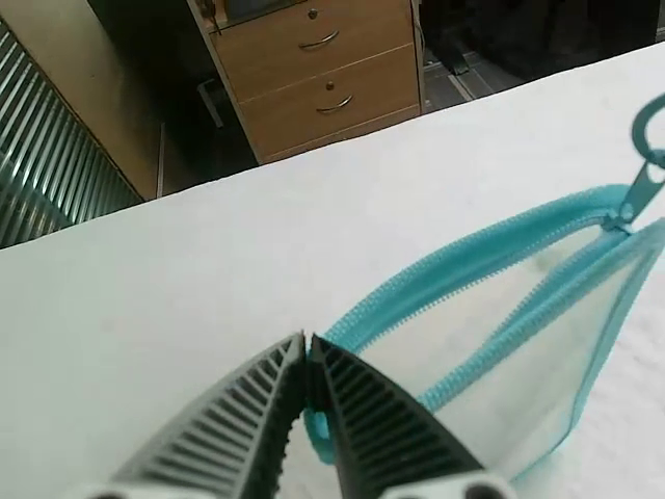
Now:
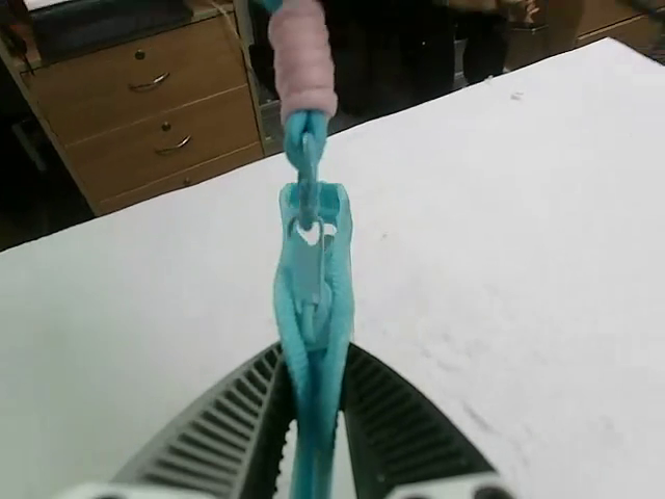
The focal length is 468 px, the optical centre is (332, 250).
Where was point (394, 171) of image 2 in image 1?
[581, 135]
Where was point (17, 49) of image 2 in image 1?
[208, 12]
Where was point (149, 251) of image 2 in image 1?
[305, 204]
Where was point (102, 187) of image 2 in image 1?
[268, 144]
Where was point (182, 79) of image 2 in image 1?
[350, 37]
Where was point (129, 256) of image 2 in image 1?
[287, 207]
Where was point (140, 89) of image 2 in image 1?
[309, 48]
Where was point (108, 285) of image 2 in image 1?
[267, 233]
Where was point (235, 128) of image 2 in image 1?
[396, 88]
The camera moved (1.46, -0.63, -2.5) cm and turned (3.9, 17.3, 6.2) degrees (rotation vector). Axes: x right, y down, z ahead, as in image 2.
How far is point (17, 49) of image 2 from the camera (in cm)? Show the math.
In image 1: (208, 12)
Lens distortion: small
Corrected for the turn = (208, 12) rotated by (-3.9, -17.3, -6.2) degrees = (18, 44)
Shift in y = 44 - 49 = -5 px, too small to triangulate
Depth by eye ≈ 130.3 cm
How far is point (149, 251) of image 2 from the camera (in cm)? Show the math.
In image 1: (305, 204)
Lens distortion: small
Corrected for the turn = (305, 204) rotated by (-3.9, -17.3, -6.2) degrees = (153, 246)
Shift in y = 246 - 251 = -5 px, too small to triangulate
Depth by eye ≈ 60.4 cm
